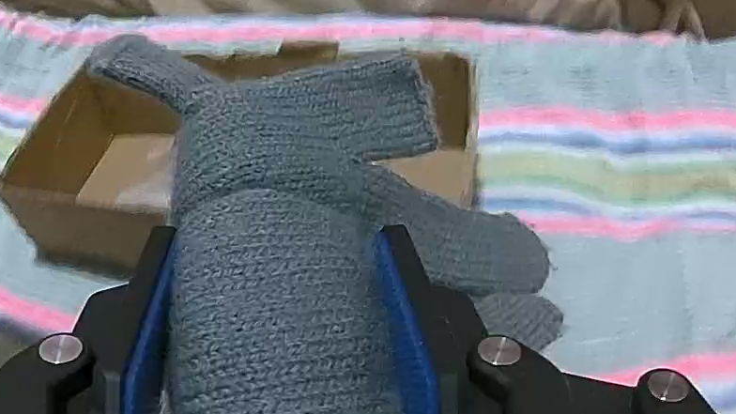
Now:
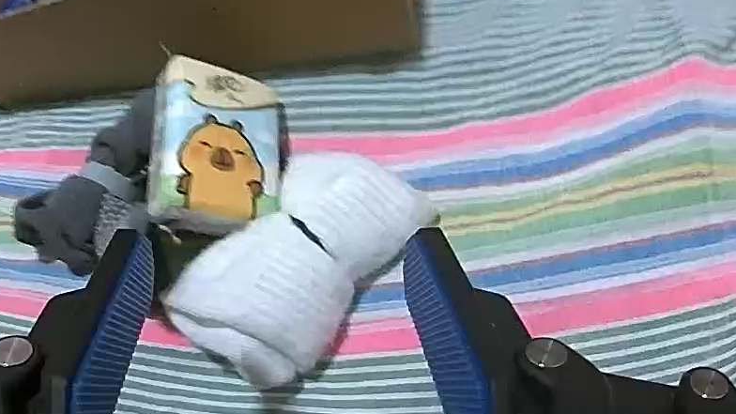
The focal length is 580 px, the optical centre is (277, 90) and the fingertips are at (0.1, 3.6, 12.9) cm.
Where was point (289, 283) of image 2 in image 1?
out of view
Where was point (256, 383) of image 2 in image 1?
out of view
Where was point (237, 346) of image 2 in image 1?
out of view
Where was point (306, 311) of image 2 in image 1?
out of view
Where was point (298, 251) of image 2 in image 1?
out of view
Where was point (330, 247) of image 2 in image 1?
out of view
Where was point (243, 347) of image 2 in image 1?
out of view
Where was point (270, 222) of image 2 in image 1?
out of view
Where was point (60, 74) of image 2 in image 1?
[113, 252]
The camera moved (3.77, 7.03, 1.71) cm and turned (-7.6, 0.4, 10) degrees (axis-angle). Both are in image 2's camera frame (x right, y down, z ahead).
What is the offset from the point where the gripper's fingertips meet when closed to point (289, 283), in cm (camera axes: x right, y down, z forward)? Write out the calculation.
Match in image 1: out of view, so can't triangulate
Depth ≈ 17.5 cm
Right of the camera ≈ 0.4 cm
Down from the camera ≈ 6.1 cm
From the fingertips = (right, down, depth) − fingertips = (0.4, 6.1, 17.5) − (0.1, 3.6, 12.9) = (0.3, 2.5, 4.6) cm
Between the fingers? no
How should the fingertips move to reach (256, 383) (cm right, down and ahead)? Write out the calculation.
Match in image 1: out of view, so can't triangulate
Depth ≈ 16.9 cm
Right of the camera ≈ -0.7 cm
Down from the camera ≈ 9.4 cm
From the fingertips = (right, down, depth) − fingertips = (-0.7, 9.4, 16.9) − (0.1, 3.6, 12.9) = (-0.8, 5.8, 4.0) cm
Between the fingers? no
